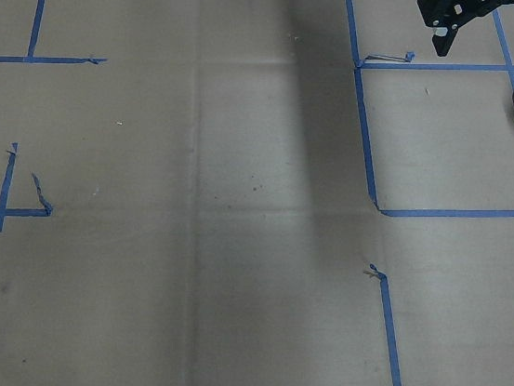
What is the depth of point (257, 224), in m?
0.852
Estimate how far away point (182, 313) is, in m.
0.790
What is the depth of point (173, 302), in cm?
79.8
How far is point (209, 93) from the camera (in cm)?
94.5
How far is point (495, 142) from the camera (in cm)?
93.4
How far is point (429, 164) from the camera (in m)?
0.907
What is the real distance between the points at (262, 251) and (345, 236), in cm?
11.1
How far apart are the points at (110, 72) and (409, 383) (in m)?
0.581
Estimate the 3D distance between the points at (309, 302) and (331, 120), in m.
0.266
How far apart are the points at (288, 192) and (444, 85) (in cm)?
30.1
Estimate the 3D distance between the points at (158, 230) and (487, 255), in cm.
42.9
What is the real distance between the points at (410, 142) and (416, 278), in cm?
19.4
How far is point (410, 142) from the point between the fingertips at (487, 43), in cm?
35.1
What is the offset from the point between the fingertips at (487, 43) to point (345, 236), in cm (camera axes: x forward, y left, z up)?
26.3, 8.8, -22.3
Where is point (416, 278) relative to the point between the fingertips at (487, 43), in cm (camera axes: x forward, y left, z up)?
24.3, 0.0, -27.2
